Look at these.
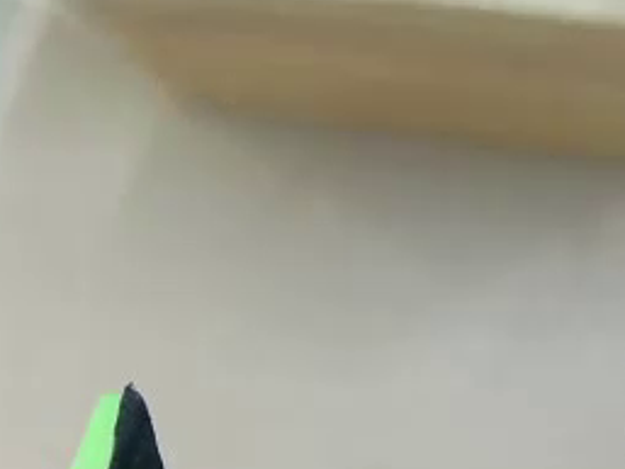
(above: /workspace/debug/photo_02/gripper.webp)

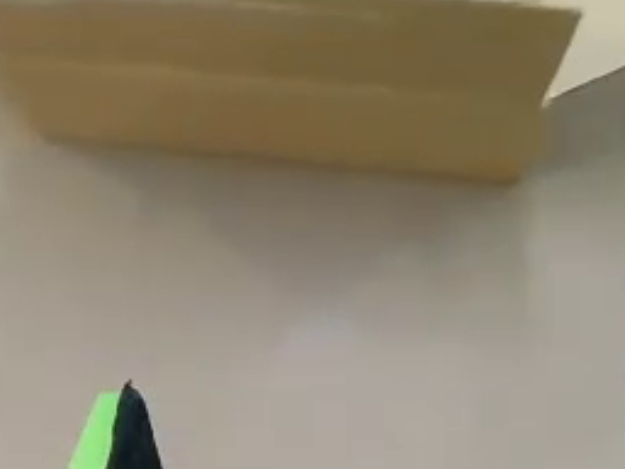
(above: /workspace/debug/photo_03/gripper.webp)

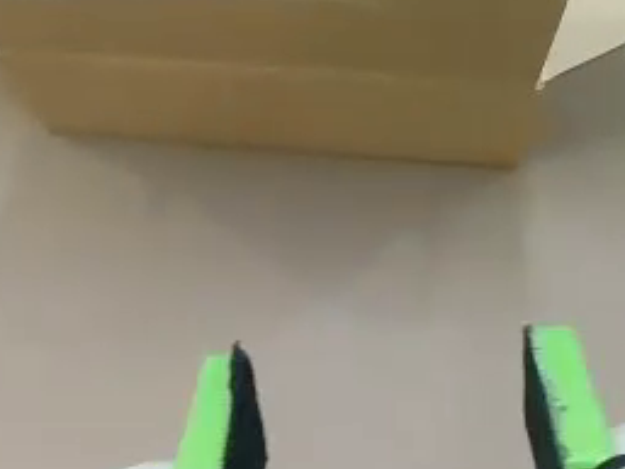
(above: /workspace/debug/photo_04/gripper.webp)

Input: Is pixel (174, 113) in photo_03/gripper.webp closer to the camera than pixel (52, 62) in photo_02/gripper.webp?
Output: Yes.
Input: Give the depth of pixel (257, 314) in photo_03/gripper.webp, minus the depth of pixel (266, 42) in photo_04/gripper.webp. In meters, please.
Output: 0.100m.
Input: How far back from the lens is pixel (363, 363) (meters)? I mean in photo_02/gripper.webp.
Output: Roughly 0.547m.
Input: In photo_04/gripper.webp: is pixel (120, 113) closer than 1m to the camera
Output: Yes.
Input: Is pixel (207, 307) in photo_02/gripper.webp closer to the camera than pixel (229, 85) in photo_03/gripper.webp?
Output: No.
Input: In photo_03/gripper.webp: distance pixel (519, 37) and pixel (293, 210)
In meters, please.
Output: Roughly 0.231m.
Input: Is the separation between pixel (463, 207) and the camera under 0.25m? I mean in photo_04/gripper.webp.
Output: No.
